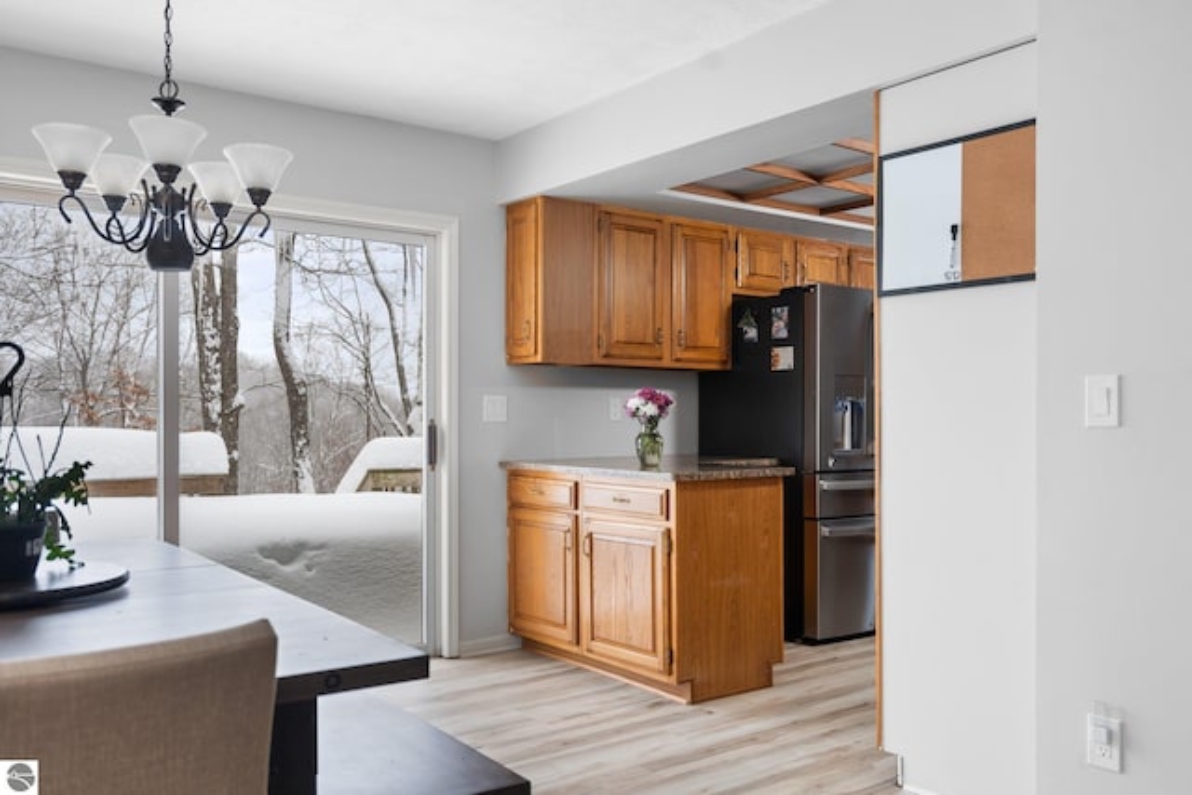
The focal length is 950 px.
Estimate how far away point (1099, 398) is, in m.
2.238
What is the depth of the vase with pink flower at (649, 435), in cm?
426.2
